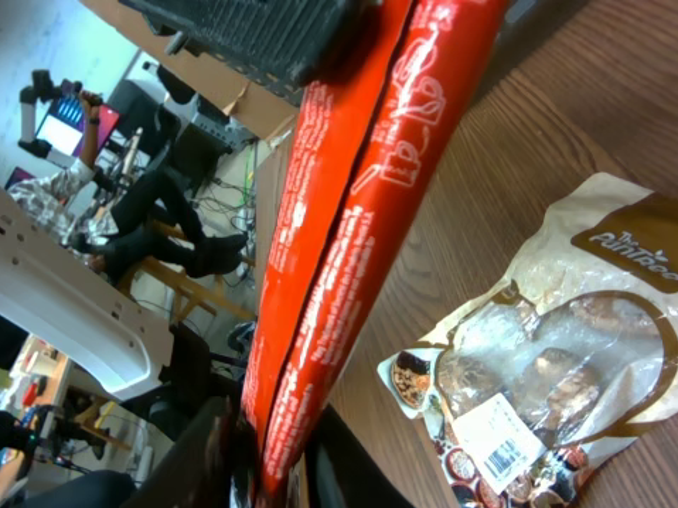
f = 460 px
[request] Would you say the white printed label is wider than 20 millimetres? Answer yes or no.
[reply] yes
